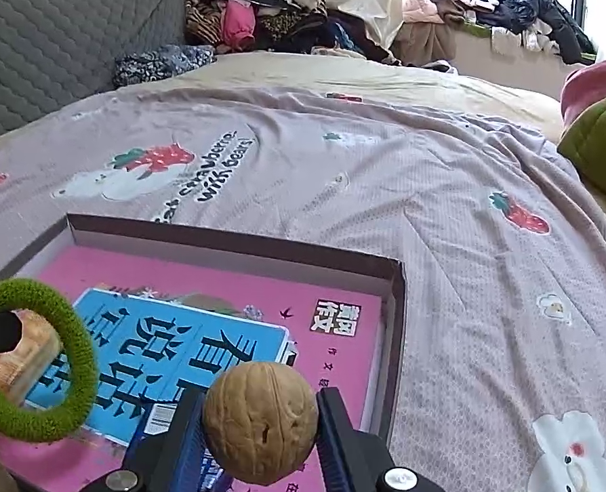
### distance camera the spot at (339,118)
The spot at (339,118) sits about 642 millimeters away.

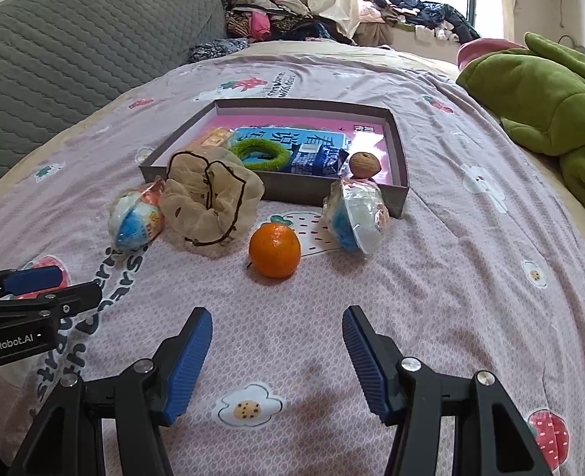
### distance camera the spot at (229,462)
The spot at (229,462) sits about 102 millimeters away.

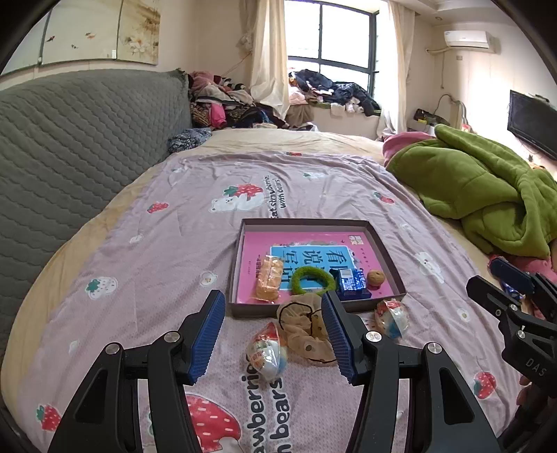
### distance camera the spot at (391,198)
The spot at (391,198) sits about 632 millimeters away.

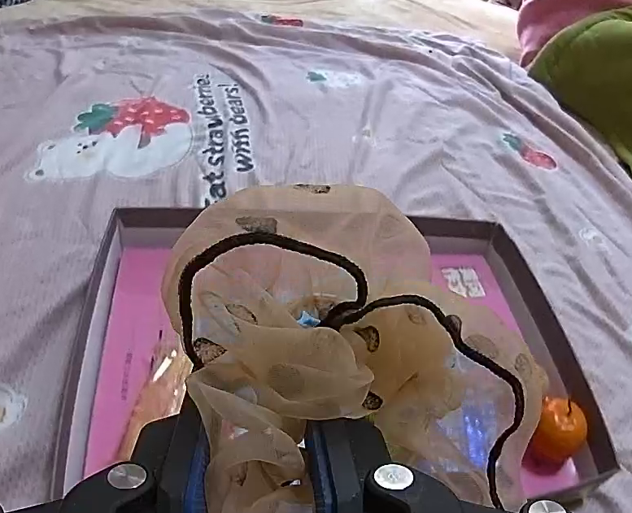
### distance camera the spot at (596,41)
The spot at (596,41) sits about 619 millimeters away.

